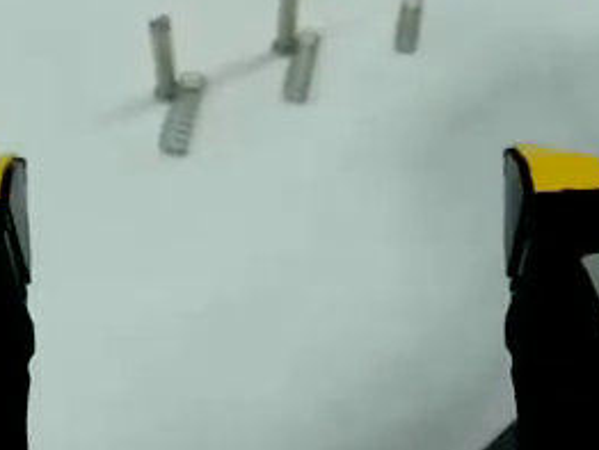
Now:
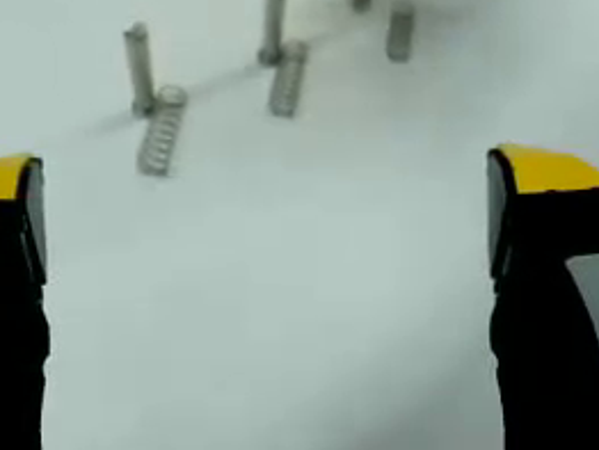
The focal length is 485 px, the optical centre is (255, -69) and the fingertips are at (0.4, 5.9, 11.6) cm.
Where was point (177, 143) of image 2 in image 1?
[196, 126]
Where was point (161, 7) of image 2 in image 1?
out of view
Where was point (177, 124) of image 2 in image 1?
[196, 108]
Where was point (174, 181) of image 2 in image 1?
[194, 163]
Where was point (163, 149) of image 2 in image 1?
[183, 131]
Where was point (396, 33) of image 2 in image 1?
[404, 24]
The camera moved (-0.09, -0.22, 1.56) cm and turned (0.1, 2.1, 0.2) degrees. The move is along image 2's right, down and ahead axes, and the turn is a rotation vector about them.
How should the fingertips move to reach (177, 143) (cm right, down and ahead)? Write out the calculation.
In image 1: (196, 126)
Lens distortion: too large to triangulate
Depth ≈ 23.5 cm
Right of the camera ≈ -4.1 cm
Down from the camera ≈ 11.1 cm
Offset = (right, down, depth) − fingertips = (-4.1, 11.1, 23.5) − (0.4, 5.9, 11.6) = (-4.5, 5.2, 11.9) cm
Would the fingertips close on that exact spot? no
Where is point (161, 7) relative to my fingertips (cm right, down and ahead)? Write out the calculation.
In image 1: out of view, so can't triangulate
Depth ≈ 33.6 cm
Right of the camera ≈ -6.7 cm
Down from the camera ≈ 5.4 cm
Offset = (right, down, depth) − fingertips = (-6.7, 5.4, 33.6) − (0.4, 5.9, 11.6) = (-7.1, -0.5, 22.0) cm
Would the fingertips close on that exact spot? no
